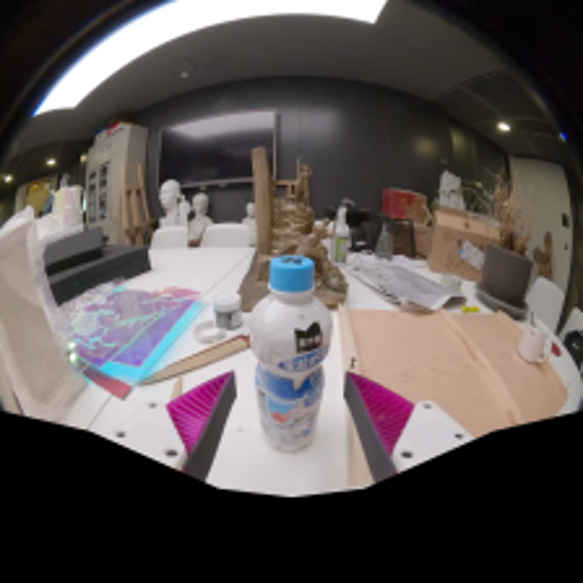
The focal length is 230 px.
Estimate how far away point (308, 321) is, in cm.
14.7
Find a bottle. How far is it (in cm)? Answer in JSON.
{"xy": [290, 329], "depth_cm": 14.3}
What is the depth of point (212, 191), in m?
2.357
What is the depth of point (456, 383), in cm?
27.5
